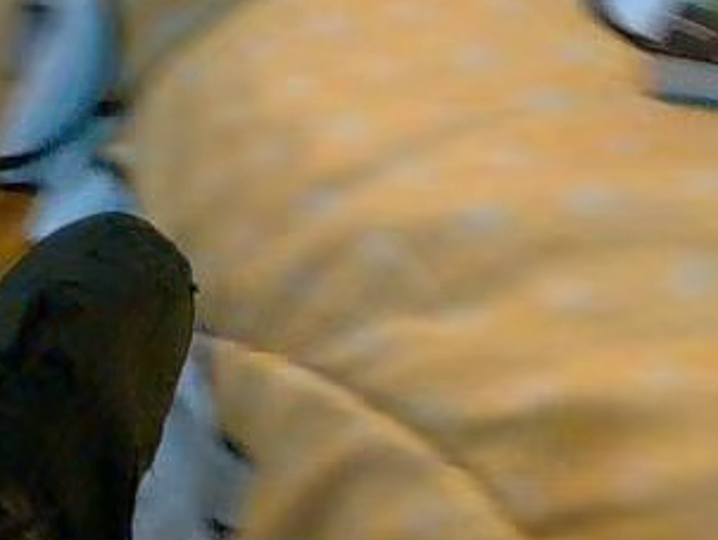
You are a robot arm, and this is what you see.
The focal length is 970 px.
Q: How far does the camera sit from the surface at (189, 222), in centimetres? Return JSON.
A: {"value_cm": 30.6}
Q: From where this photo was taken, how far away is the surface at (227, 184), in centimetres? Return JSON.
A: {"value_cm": 29.4}
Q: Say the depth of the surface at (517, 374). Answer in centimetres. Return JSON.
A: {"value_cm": 22.0}
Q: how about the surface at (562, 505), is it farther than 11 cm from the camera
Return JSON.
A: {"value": true}
